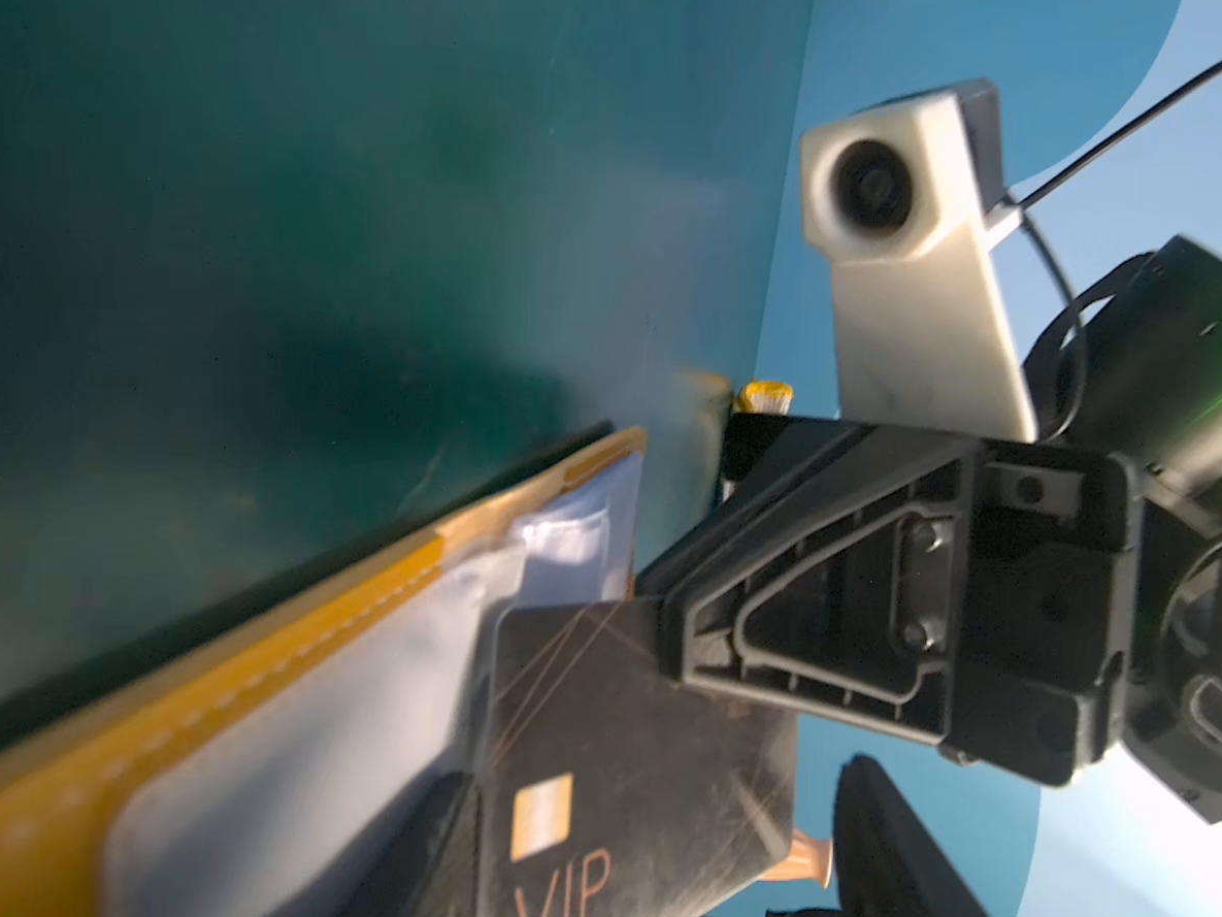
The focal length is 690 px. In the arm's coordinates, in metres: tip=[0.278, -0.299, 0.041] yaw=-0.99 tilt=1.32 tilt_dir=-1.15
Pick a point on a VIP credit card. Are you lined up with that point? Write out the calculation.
VIP credit card: at (615, 785)
Going straight down, the gripper lands at: (477, 757)
Gap right in the picture ≈ 0.011 m
Gap up in the picture ≈ -0.020 m
Picture right, in the arm's axes = (cos(yaw), sin(yaw)) = (cos(-0.99), sin(-0.99)) = (0.549, -0.836)
Picture up, in the arm's axes = (-sin(yaw), cos(yaw)) = (0.836, 0.549)
Move = gap right * picture right + gap up * picture up = 0.011 * (0.549, -0.836) + (-0.020) * (0.836, 0.549) = (-0.011, -0.020) m
Goal = tip + move = (0.278, -0.299) + (-0.011, -0.020) = (0.267, -0.319) m
Length of the move = sqrt((-0.011)^2 + (-0.020)^2) = 0.023 m
Lined up (within 0.02 m)? 0.023 >= 0.02, so no
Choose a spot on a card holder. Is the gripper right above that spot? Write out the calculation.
Card holder: at (233, 682)
Going straight down, the gripper lands at: (477, 757)
Gap right in the picture ≈ -0.021 m
Gap up in the picture ≈ 0.043 m
Picture right, in the arm's axes = (cos(yaw), sin(yaw)) = (cos(-0.99), sin(-0.99)) = (0.549, -0.836)
Picture up, in the arm's axes = (-sin(yaw), cos(yaw)) = (0.836, 0.549)
Move = gap right * picture right + gap up * picture up = -0.021 * (0.549, -0.836) + 0.043 * (0.836, 0.549) = (0.024, 0.041) m
Goal = tip + move = (0.278, -0.299) + (0.024, 0.041) = (0.302, -0.258) m
Length of the move = sqrt(0.024^2 + 0.041^2) = 0.048 m
Lined up (within 0.02 m)? 0.048 >= 0.02, so no
